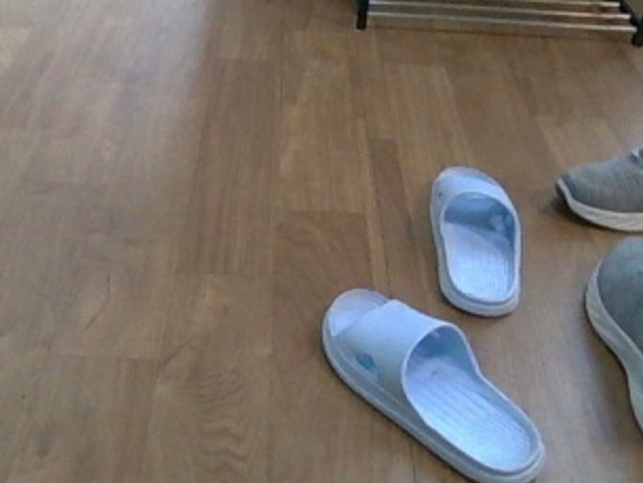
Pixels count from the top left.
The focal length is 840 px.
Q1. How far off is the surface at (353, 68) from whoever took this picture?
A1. Around 131.1 centimetres.

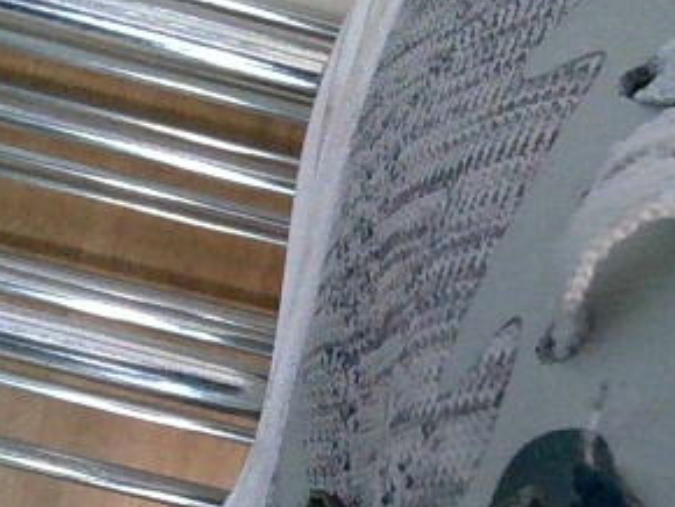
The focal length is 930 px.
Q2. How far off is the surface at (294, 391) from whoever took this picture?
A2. Around 11.2 centimetres.

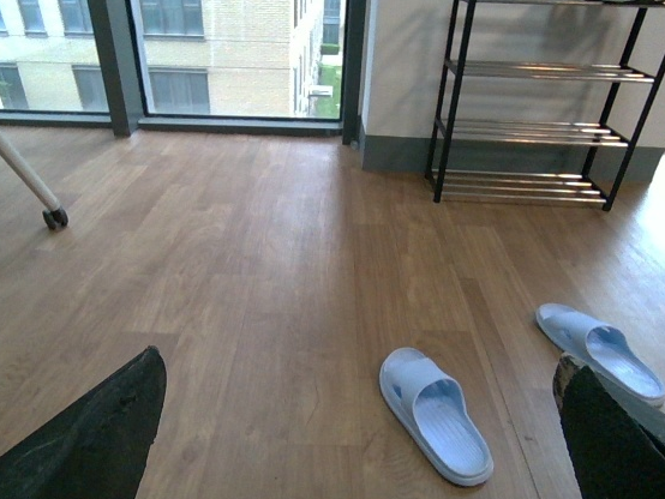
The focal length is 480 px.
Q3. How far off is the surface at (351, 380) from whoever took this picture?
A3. Around 76.4 centimetres.

